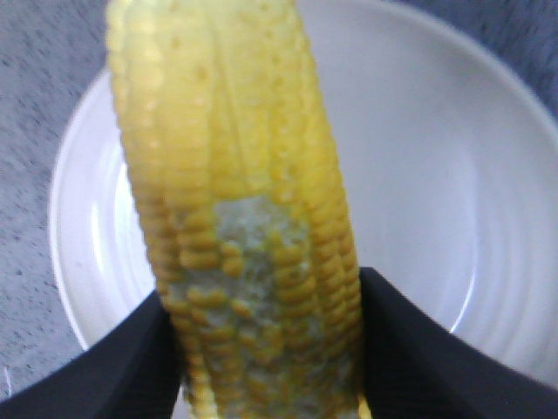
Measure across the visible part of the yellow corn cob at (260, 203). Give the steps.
True size ≈ 4.3 cm
Edge pixels: (141, 226), (342, 188)
Size in pixels = √((342 − 141)² + (226 − 188)²) = 205 px
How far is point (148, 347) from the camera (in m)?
0.083
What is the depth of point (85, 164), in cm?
17.9
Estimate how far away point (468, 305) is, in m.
0.147
